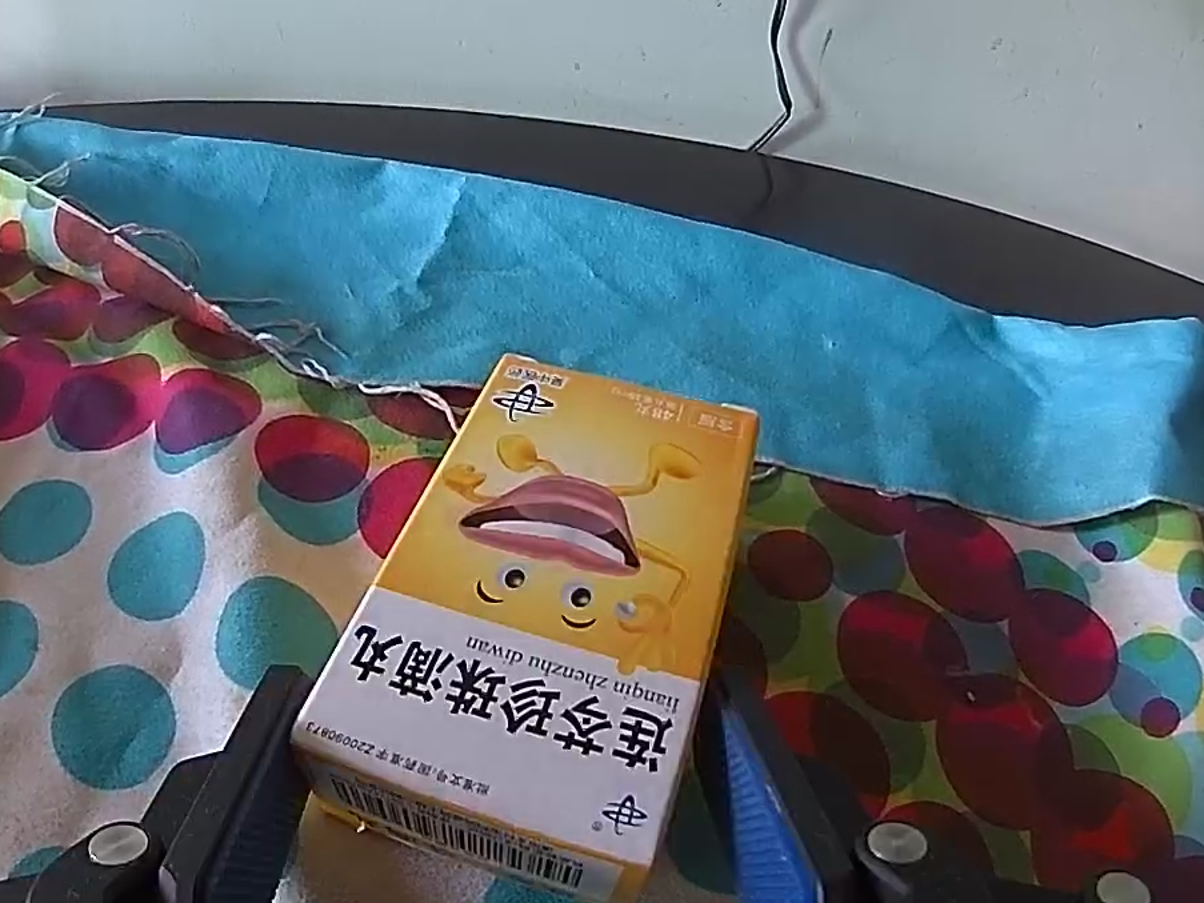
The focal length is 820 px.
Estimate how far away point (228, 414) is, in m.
0.177
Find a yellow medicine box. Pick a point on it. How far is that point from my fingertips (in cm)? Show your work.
Where the fingertips would meet: pixel (511, 701), depth ≈ 12.9 cm
Yellow medicine box: pixel (504, 702), depth ≈ 10.5 cm
Ahead = object depth − fingertip depth = 10.5 − 12.9 = -2.4 cm
Right of the fingertips ≈ -0.1 cm
Down from the fingertips ≈ -0.7 cm
Straight-line distance = √(ahead² + right² + down²) = √((-2.4)² + (-0.1)² + (-0.7)²) = 2.5 cm
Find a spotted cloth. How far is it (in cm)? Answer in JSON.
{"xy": [52, 510], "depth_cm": 16.2}
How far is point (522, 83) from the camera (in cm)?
29.9
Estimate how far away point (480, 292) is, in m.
0.217
